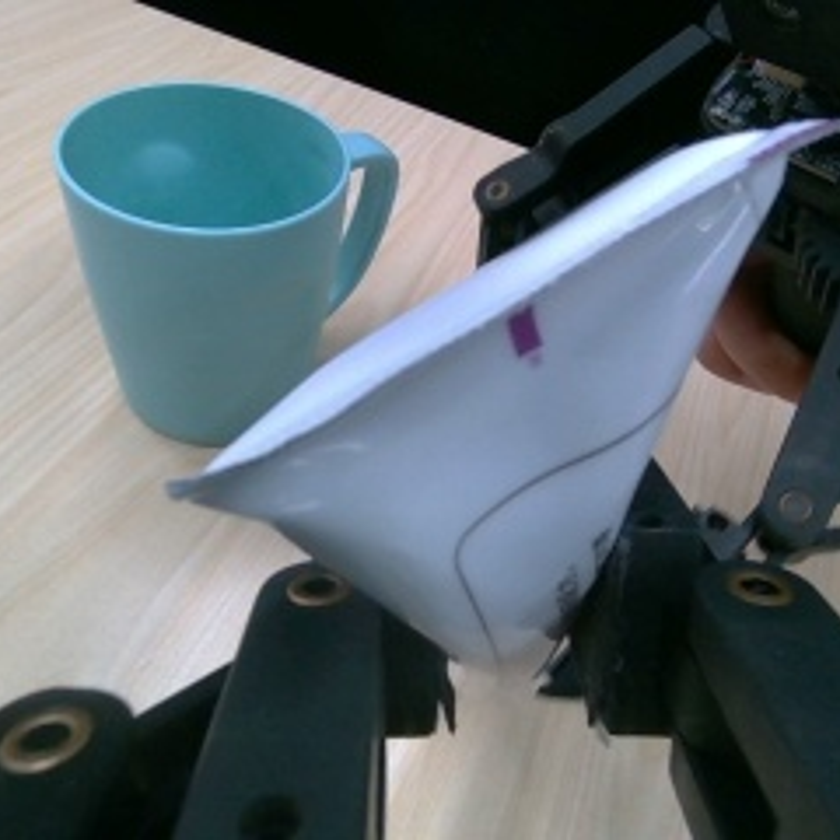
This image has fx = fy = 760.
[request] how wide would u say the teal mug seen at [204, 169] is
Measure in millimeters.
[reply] 87 millimeters wide.
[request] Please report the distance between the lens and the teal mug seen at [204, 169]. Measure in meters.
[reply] About 0.272 meters.
